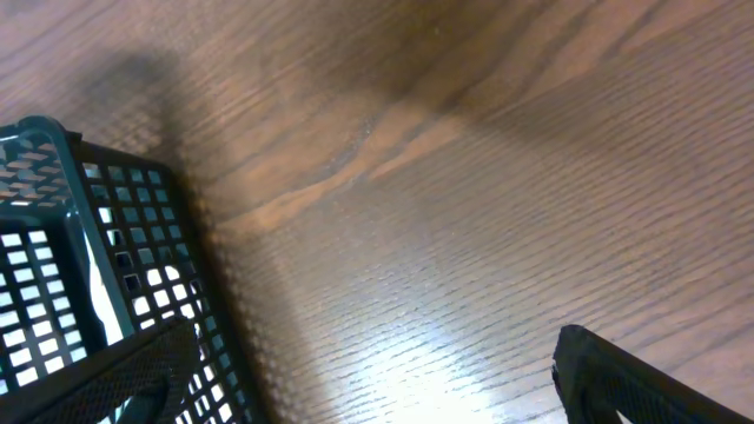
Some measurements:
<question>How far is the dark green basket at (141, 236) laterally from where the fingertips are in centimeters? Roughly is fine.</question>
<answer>13 left</answer>
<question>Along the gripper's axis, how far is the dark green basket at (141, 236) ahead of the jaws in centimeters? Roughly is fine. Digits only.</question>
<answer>11</answer>
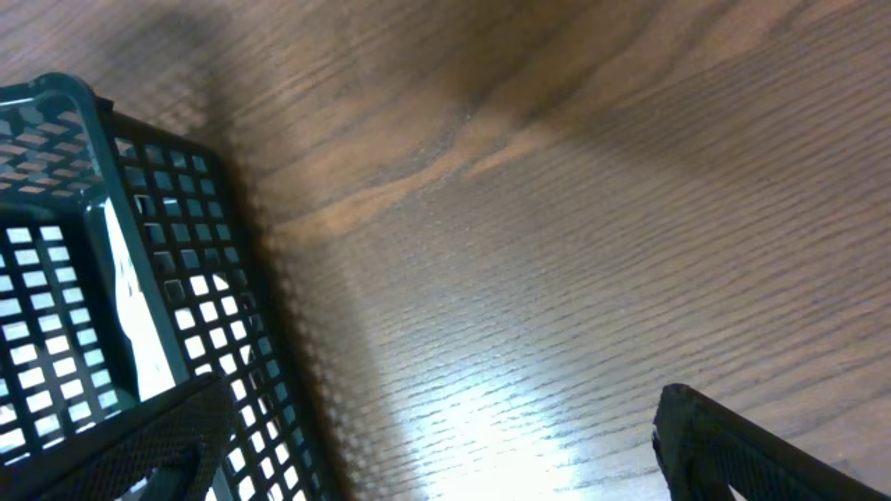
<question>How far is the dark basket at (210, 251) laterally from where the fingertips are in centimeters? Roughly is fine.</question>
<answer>11 left</answer>
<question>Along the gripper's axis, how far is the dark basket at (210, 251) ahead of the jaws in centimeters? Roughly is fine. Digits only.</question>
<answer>12</answer>
